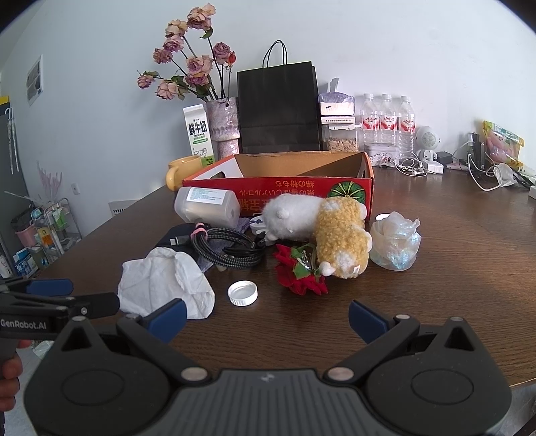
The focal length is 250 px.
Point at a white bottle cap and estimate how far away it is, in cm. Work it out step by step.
Location: (243, 292)
Endpoints: (228, 296), (257, 290)
Size in the image = √((257 - 228)² + (296 - 290)²) = 30 px
True size ≈ 3.0 cm
Depth = focal length × true size / size in the image = 250 × 3.0 / 30 = 25.0 cm
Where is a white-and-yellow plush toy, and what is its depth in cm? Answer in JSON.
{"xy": [322, 225], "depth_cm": 25.4}
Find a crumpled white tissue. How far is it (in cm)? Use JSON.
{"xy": [164, 285], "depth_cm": 23.7}
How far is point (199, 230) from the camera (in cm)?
29.8
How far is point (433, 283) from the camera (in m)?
0.23
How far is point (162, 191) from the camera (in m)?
0.66
